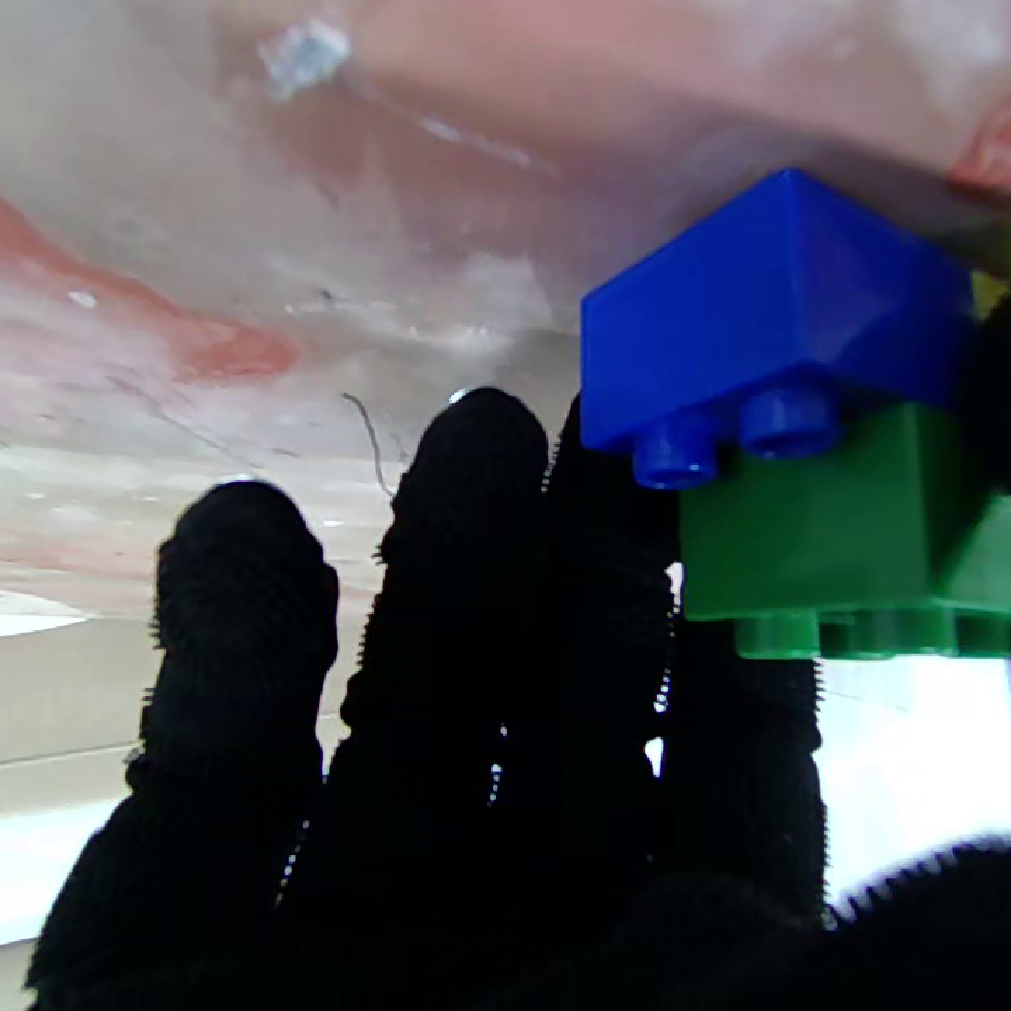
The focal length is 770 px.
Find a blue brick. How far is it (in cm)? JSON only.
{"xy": [785, 320], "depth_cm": 6.8}
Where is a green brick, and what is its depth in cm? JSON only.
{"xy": [854, 545], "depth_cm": 7.6}
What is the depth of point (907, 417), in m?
0.074
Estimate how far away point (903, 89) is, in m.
0.065
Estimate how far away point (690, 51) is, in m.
0.061
